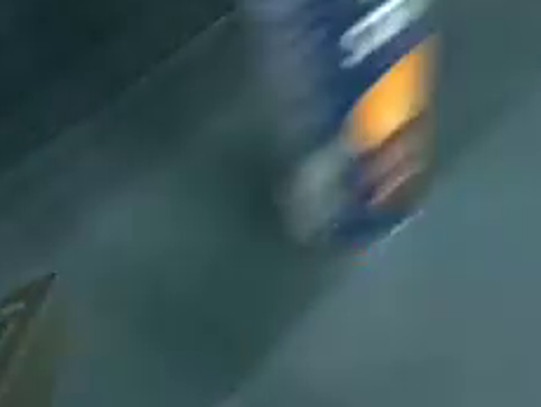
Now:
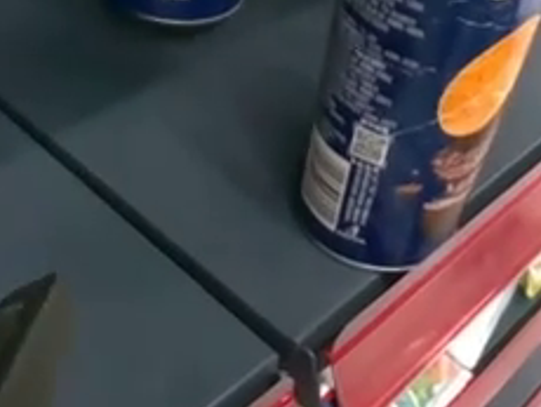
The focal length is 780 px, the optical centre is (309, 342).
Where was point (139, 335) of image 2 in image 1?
out of view
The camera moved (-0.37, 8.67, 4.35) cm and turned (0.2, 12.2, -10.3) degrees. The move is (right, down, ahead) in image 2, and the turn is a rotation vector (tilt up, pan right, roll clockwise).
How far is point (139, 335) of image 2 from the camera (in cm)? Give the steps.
In image 1: out of view, so can't triangulate
Depth: about 26.6 cm
